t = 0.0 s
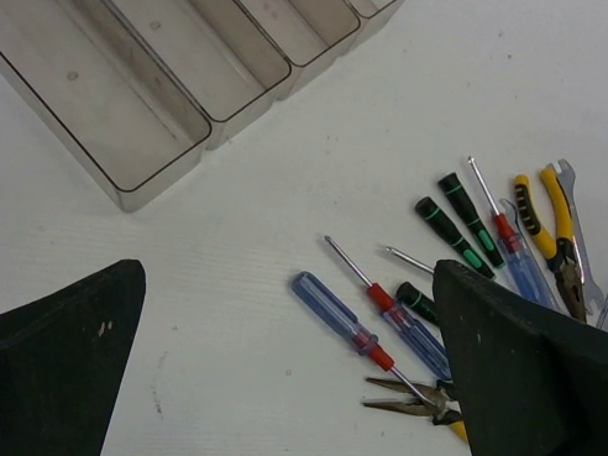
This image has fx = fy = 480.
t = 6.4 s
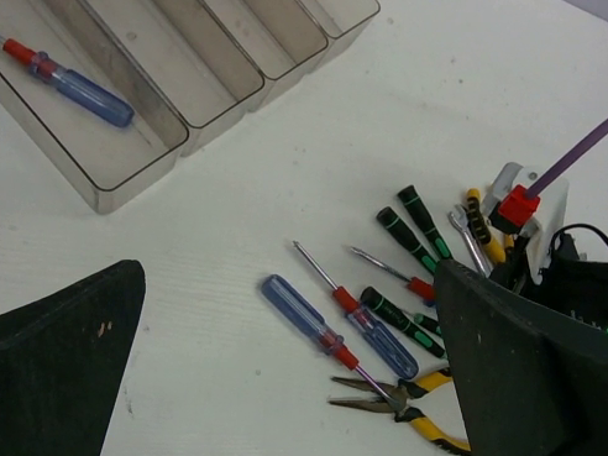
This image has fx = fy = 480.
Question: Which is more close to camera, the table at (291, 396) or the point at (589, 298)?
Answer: point at (589, 298)

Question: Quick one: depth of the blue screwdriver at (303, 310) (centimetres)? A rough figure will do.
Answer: 39

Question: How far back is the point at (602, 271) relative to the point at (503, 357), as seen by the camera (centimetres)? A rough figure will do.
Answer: 23

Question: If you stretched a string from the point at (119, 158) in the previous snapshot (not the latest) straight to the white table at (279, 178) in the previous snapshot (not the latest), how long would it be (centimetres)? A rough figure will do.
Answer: 13

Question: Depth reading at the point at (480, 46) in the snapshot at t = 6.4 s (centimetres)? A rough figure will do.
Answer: 58

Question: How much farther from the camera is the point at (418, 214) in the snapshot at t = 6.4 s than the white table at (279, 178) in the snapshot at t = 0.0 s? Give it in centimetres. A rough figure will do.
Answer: 7

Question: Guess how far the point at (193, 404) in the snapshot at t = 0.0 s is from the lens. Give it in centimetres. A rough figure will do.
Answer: 34

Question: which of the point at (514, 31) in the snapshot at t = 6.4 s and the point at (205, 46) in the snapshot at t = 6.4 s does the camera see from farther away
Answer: point at (514, 31) in the snapshot at t = 6.4 s

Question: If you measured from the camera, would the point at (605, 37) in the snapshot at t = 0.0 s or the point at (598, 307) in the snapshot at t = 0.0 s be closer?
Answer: point at (598, 307) in the snapshot at t = 0.0 s

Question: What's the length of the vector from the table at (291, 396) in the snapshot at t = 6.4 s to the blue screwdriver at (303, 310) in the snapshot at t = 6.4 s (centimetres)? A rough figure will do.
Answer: 7

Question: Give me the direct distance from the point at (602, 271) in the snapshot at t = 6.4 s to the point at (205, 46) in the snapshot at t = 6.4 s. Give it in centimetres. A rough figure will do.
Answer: 35

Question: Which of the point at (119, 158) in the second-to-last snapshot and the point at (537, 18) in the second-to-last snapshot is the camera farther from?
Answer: point at (537, 18) in the second-to-last snapshot

